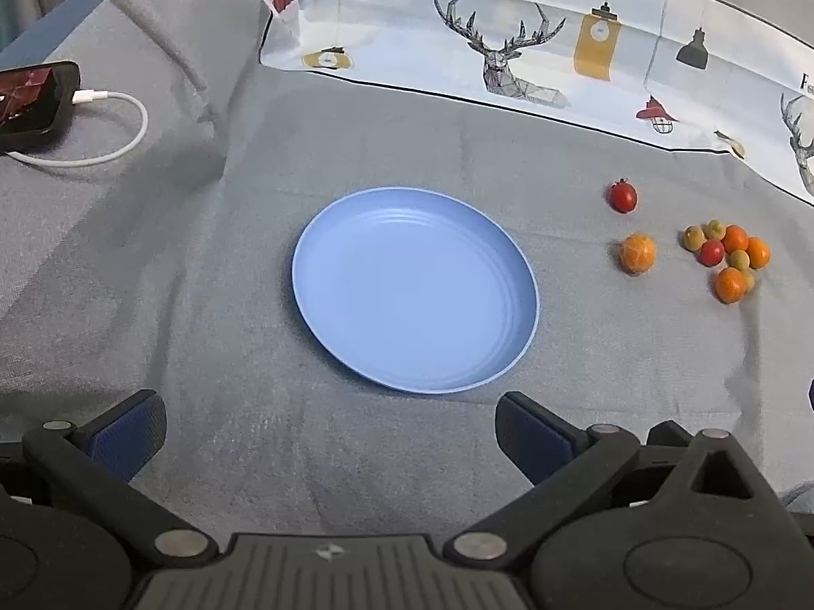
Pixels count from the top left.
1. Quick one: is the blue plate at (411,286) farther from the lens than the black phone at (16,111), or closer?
Farther.
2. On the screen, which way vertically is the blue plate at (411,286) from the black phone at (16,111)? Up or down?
Down.
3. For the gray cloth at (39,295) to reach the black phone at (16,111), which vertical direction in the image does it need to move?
Up.
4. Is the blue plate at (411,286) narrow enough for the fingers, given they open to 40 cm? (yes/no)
Yes.
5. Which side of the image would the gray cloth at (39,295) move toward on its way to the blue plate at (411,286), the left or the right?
Right.
